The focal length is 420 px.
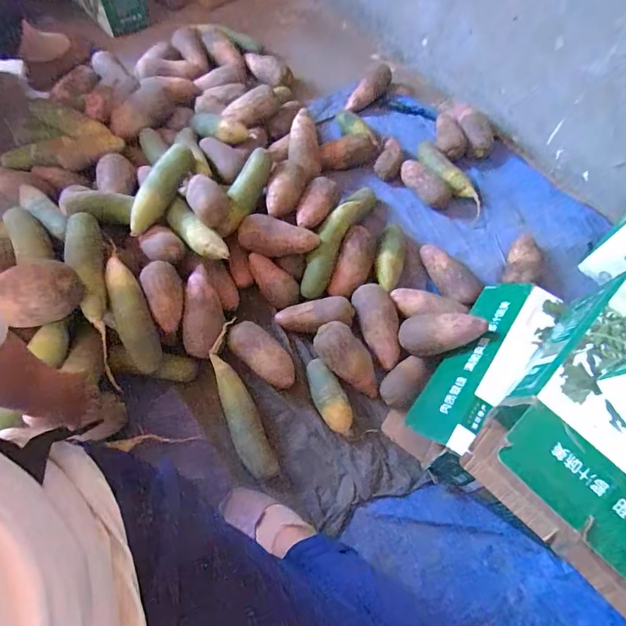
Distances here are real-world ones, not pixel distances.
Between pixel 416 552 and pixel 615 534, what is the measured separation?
11.70 inches

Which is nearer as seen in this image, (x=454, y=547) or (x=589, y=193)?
(x=454, y=547)

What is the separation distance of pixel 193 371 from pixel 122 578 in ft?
1.61

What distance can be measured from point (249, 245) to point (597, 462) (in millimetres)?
634

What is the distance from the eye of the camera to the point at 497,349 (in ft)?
2.28

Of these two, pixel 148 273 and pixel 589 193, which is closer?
pixel 148 273

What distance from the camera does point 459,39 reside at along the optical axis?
1.08 metres

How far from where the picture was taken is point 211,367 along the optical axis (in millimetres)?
761

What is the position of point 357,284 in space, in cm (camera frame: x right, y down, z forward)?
(9.1, -5.9, 87.1)

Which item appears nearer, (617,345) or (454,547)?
(617,345)

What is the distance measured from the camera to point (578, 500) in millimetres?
481

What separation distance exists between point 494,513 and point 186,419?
0.54 m

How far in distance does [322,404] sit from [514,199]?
0.69m

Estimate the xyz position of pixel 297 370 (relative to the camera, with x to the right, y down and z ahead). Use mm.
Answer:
(-29, 112, 816)

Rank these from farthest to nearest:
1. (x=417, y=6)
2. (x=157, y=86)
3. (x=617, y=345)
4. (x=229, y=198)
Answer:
(x=417, y=6)
(x=157, y=86)
(x=229, y=198)
(x=617, y=345)

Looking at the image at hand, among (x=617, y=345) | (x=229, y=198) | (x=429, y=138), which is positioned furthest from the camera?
(x=429, y=138)

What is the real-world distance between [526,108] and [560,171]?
17.2cm

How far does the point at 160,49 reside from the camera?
1065 mm

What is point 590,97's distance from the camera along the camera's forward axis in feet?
2.96

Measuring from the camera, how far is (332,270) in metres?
0.85

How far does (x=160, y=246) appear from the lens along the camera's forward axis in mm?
764

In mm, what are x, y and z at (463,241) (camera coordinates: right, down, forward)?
(343, -163, 956)

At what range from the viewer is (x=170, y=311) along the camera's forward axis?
2.496ft
